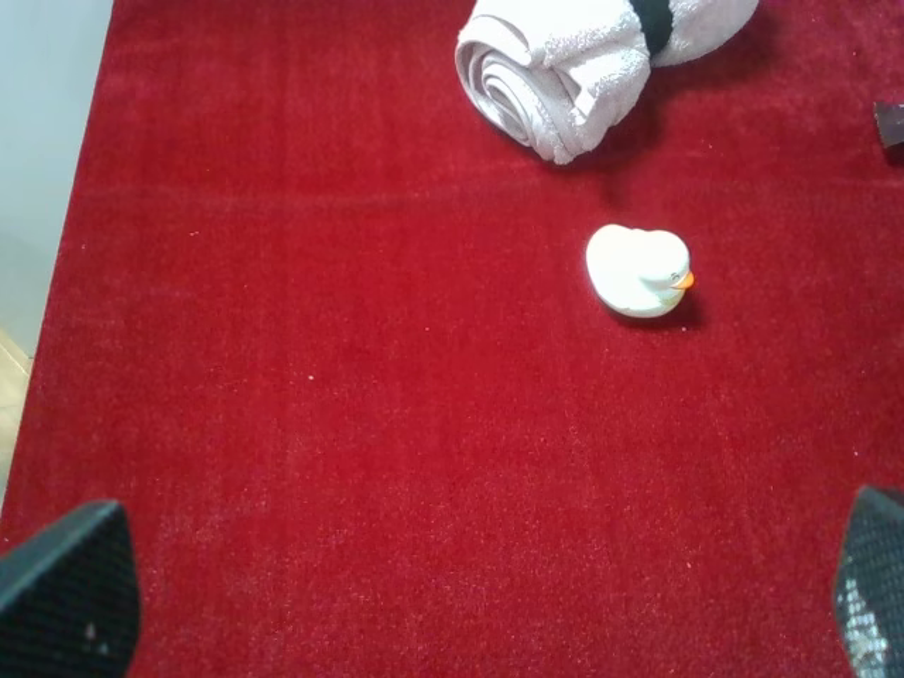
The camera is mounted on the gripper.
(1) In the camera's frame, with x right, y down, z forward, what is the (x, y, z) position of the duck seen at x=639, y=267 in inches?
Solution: 3.4, -1.2, 15.7
